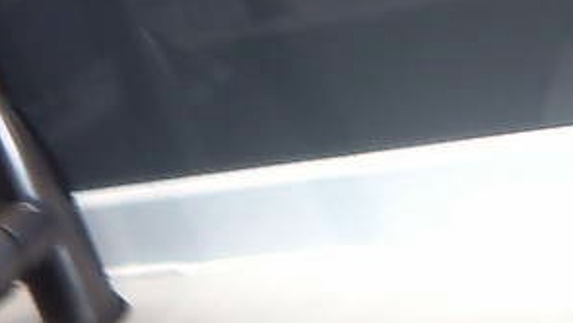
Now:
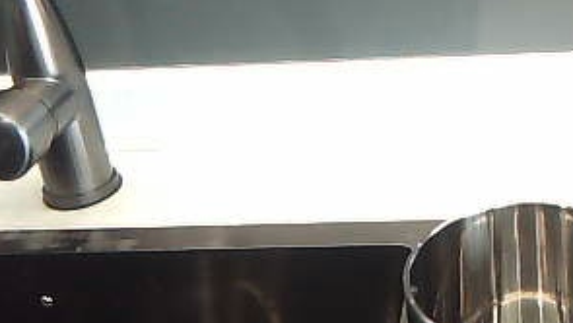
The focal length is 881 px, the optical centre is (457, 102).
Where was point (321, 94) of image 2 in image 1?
[335, 196]
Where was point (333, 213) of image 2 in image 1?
out of view
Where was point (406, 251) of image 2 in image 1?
out of view
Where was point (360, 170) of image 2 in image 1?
[377, 282]
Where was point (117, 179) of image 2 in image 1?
[122, 310]
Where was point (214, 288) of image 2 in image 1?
out of view
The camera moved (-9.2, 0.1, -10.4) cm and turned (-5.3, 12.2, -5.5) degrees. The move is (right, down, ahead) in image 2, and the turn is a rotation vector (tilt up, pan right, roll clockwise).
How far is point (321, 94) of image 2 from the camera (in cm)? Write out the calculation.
In image 1: (335, 196)
Lens distortion: small
With the camera's turn undone = (335, 196) rotated by (5.3, -12.2, 5.5) degrees = (131, 95)
Disparity in x = 131 - 321 = -190 px
Pixels from centre = 131 - 457 = -326 px
Depth = (focal length * move right - pixels from centre * move ahead) / disparity = (881 * (-9.2) - (-326) * (-10.4)) / (-190) = (-8105.2 - 3390.4) / (-190) = -11495.6 / (-190) = 60.5 cm
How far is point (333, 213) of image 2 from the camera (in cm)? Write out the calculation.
In image 1: out of view, so can't triangulate
Depth by eye ≈ 54.1 cm
